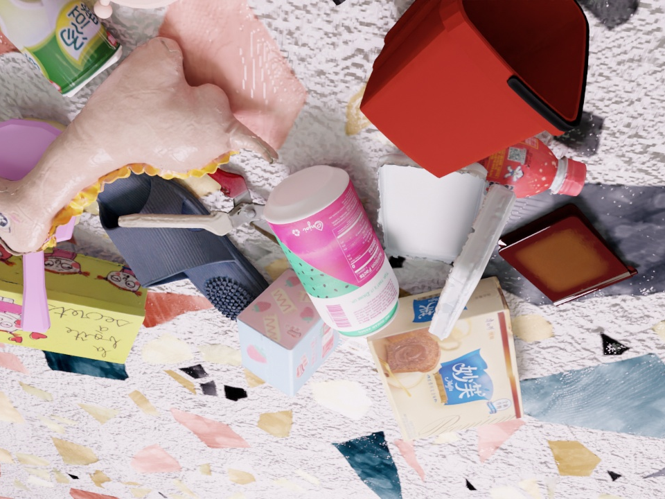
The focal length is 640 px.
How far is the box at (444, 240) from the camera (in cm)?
57.0
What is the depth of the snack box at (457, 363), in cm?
73.9
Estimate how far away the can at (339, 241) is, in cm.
63.0
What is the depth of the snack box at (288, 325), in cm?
72.8
